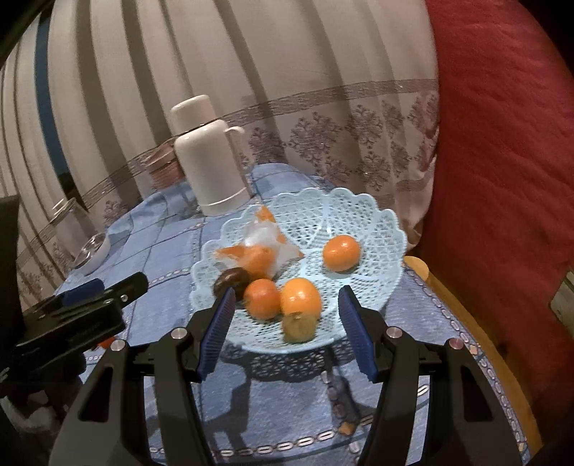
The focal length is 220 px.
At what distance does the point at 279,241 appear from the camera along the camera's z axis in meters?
0.243

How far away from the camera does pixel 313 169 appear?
2.079 feet

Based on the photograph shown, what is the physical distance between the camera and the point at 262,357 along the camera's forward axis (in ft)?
0.588

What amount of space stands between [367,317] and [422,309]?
5.26 inches

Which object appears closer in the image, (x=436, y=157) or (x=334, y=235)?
(x=334, y=235)

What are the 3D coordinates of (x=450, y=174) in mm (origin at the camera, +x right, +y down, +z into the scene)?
(702, -257, 711)

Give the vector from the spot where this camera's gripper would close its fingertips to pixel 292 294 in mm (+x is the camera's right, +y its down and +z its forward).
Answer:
(6, 16, 59)

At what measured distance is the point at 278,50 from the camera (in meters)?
0.471

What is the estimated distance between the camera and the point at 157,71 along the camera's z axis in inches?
15.84

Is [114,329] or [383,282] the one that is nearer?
[114,329]

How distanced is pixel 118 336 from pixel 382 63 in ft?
3.196

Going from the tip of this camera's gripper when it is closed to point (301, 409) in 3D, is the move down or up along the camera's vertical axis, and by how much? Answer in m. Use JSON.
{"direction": "down", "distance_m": 0.098}

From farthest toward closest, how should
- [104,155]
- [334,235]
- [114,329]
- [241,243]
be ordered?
1. [104,155]
2. [334,235]
3. [241,243]
4. [114,329]

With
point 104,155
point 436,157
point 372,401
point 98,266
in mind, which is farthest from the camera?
point 436,157

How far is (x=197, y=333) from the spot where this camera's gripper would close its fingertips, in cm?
6.2

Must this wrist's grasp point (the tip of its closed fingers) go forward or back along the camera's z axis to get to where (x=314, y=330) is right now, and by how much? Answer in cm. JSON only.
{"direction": "forward", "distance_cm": 2.6}

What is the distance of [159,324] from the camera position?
23.6 centimetres

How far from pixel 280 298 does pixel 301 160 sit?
0.523 metres

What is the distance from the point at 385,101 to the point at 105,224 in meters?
1.036

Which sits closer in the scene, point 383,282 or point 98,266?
point 383,282

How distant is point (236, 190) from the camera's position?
43.9cm

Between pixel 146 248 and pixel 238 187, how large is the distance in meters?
0.239

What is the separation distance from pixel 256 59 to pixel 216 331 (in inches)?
26.56

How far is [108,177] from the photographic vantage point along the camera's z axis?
0.535 m

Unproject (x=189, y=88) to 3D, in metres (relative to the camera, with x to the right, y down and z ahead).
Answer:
(-0.260, -0.399, 0.463)

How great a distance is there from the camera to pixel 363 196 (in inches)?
9.46

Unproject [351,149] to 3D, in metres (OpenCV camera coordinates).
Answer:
(0.227, -0.291, 0.689)
